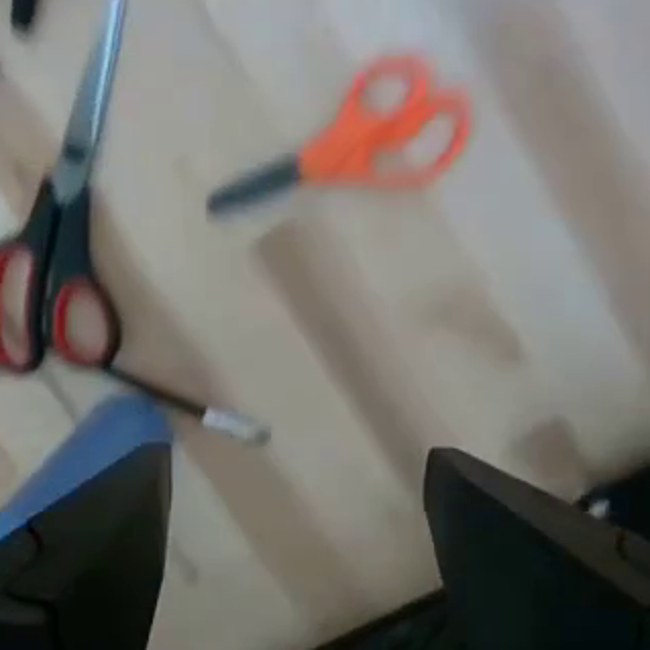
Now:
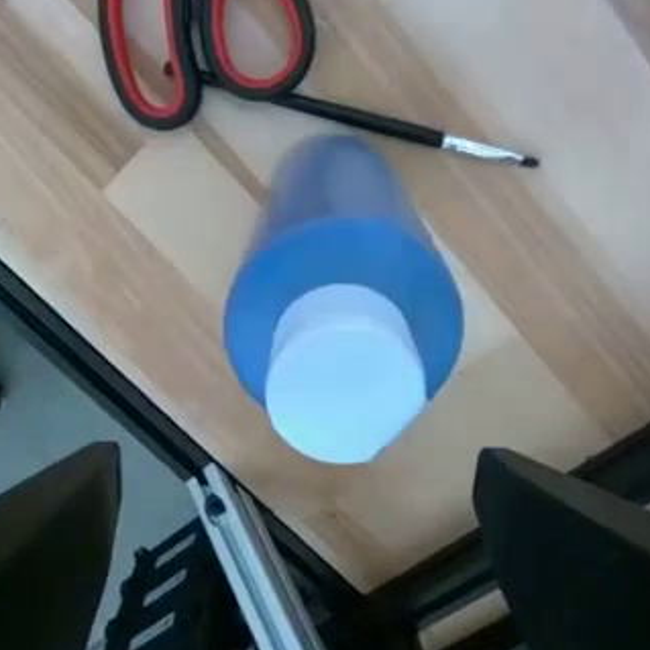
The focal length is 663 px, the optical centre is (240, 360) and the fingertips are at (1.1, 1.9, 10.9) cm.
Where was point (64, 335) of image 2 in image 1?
out of view
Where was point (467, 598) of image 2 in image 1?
out of view
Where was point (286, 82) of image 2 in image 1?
[102, 360]
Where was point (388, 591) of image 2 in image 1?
out of view
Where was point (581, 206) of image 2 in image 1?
[298, 470]
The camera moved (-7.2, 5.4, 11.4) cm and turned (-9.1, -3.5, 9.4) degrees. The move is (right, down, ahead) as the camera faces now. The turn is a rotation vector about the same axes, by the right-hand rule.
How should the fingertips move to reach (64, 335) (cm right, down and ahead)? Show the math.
In image 1: out of view, so can't triangulate
Depth by eye ≈ 29.7 cm
Right of the camera = (x - centre x) * depth / focal length = (64 - 240) * 29.7 / 663 = -7.9 cm
Down from the camera = (y - centre y) * depth / focal length = (335 - 360) * 29.7 / 663 = -1.1 cm
Offset = (right, down, depth) - fingertips = (-7.9, -1.1, 29.7) - (1.1, 1.9, 10.9) = (-9.0, -3.0, 18.8) cm
Between the fingers? no
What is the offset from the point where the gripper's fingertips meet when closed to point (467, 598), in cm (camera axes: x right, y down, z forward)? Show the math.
In image 1: out of view, so can't triangulate
Depth by eye ≈ 31.5 cm
Right of the camera = (x - centre x) * depth / focal length = (467 - 240) * 31.5 / 663 = 10.8 cm
Down from the camera = (y - centre y) * depth / focal length = (598 - 360) * 31.5 / 663 = 11.3 cm
Offset = (right, down, depth) - fingertips = (10.8, 11.3, 31.5) - (1.1, 1.9, 10.9) = (9.7, 9.4, 20.6) cm
Between the fingers? no
